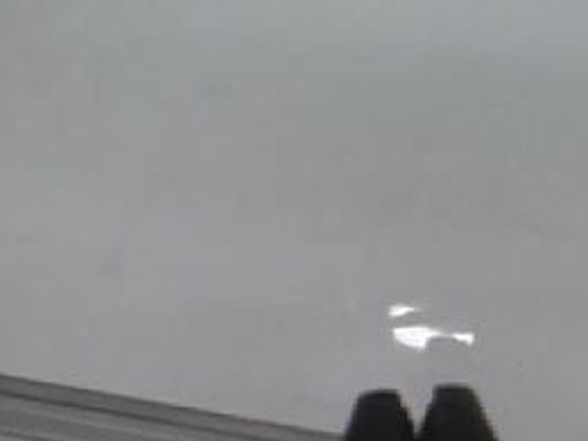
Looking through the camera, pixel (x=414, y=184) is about 17 cm away.
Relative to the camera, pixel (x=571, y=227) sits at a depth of 17 cm.
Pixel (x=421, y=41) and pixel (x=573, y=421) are 6 cm apart.
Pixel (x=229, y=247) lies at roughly 17 cm from the camera.
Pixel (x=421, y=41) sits 17 cm from the camera.
